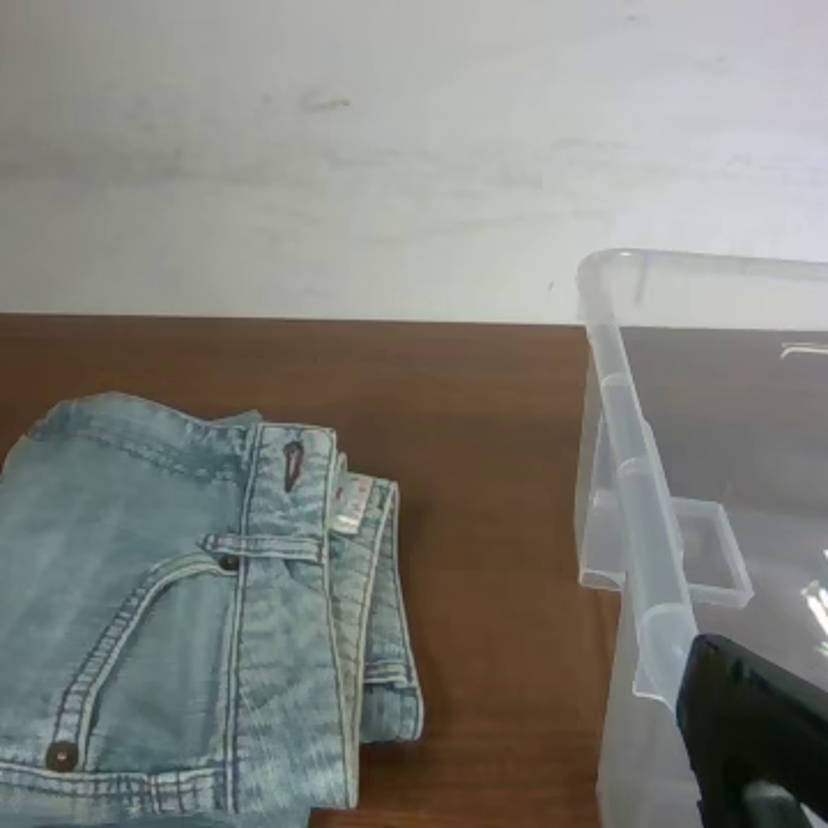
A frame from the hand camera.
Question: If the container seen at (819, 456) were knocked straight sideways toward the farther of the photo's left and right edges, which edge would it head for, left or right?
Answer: left

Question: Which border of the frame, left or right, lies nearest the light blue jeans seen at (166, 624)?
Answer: left

